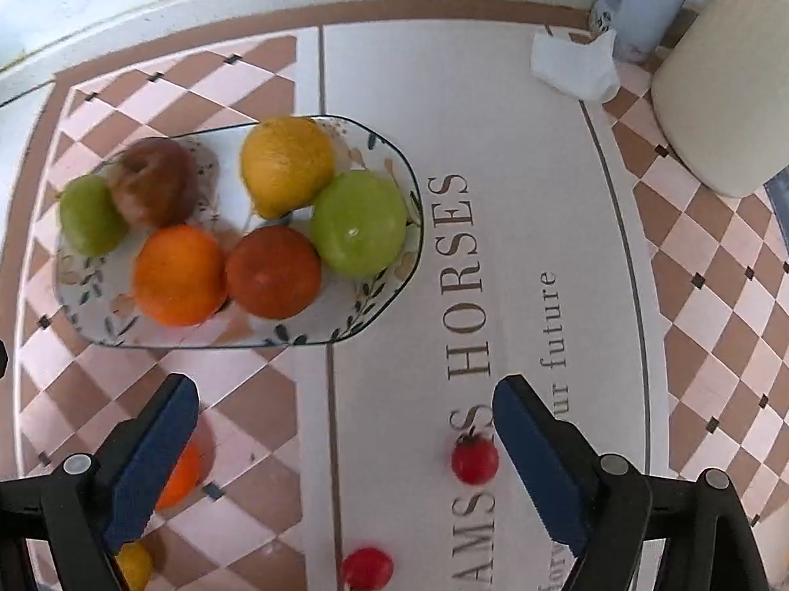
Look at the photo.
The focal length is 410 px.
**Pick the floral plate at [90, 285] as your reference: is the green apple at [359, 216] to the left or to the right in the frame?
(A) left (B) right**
(B)

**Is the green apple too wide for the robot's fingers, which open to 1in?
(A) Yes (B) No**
(A)

